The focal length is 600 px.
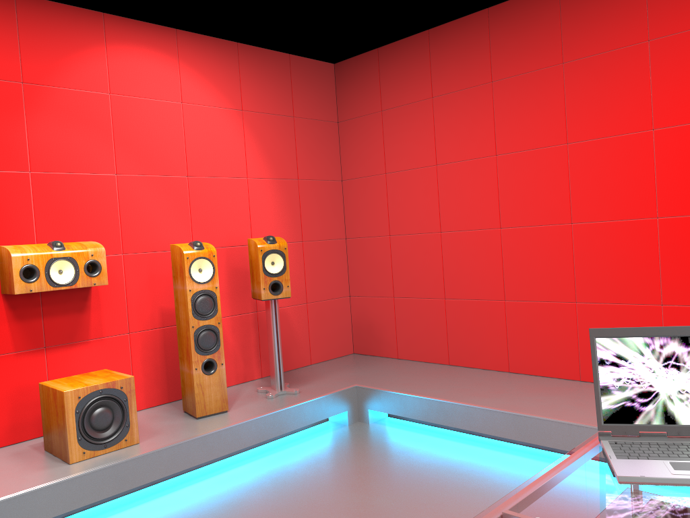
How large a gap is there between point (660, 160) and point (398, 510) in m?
2.38

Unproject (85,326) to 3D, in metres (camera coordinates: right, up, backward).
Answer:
(-1.55, -0.41, -3.57)

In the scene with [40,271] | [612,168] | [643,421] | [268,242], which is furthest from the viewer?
[268,242]

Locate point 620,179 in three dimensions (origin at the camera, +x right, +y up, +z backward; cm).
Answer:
(163, 47, -353)

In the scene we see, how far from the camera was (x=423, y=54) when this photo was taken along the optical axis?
4.46 m

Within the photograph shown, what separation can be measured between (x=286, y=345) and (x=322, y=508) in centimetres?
195

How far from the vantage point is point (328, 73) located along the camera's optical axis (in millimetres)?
5062

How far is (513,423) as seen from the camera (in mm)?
3248

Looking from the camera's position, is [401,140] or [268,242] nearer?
[268,242]

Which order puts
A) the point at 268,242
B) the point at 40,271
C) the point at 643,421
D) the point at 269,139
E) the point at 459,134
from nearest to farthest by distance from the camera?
the point at 643,421 < the point at 40,271 < the point at 268,242 < the point at 459,134 < the point at 269,139

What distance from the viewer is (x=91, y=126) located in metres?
3.63

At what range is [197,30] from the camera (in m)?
4.18

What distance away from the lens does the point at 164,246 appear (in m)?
3.95

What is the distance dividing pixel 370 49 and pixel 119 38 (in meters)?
1.97

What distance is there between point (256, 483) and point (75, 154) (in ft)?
7.11

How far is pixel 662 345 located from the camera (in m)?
1.53

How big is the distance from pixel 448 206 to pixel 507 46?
116 centimetres

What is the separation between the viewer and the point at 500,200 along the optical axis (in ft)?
13.4

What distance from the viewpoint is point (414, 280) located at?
467cm

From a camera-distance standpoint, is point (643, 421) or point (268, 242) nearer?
point (643, 421)

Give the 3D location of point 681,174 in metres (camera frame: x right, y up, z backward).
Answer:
(1.86, 0.47, -3.30)

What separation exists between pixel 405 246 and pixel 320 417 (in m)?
1.55

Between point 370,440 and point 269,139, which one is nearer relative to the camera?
point 370,440
